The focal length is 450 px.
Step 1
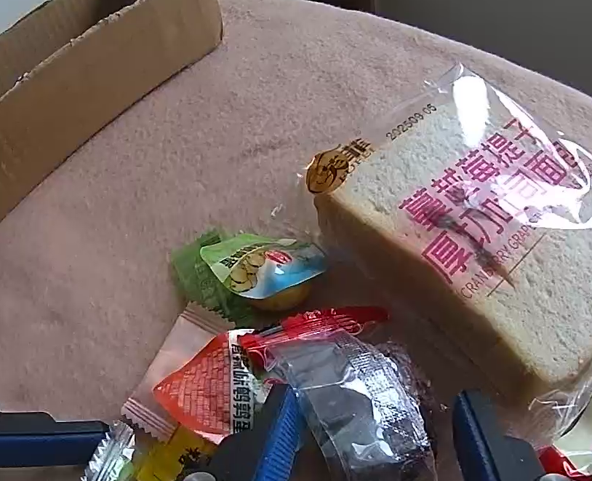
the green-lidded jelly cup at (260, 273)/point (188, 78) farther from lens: Point (188, 78).
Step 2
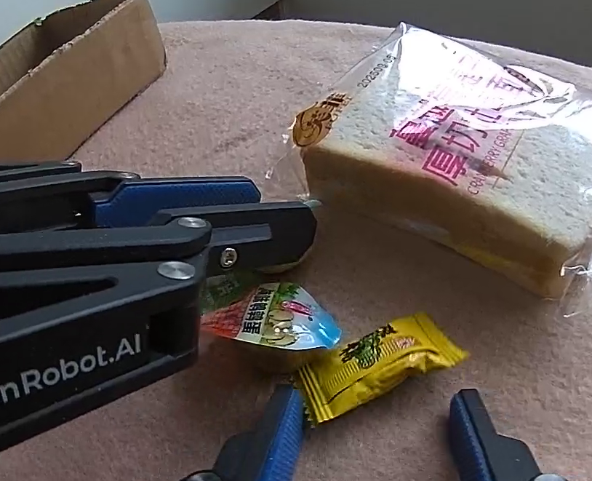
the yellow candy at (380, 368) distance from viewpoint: 12cm.
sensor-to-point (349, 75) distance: 17cm.
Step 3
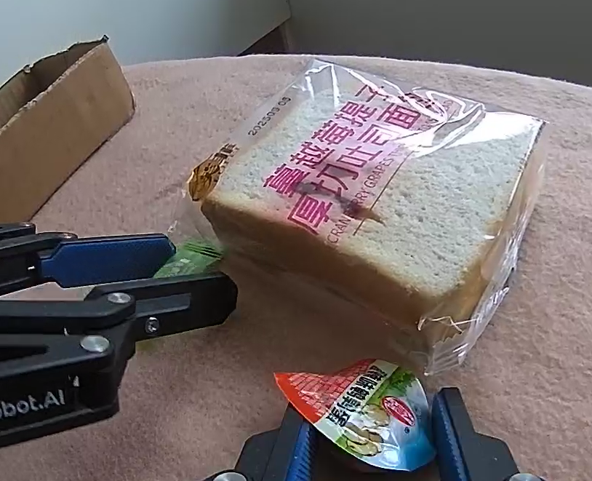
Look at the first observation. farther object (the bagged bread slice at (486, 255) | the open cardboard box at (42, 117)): The open cardboard box.
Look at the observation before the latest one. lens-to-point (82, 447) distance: 13cm.
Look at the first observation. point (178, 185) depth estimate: 21cm.
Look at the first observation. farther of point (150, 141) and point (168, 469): Point (150, 141).
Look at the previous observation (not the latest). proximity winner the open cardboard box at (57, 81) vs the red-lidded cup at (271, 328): The red-lidded cup.
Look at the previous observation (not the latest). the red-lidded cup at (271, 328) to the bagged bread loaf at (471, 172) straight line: 8cm.
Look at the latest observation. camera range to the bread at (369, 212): 13cm.
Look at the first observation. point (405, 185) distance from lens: 14cm.
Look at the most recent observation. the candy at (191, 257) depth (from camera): 19cm.
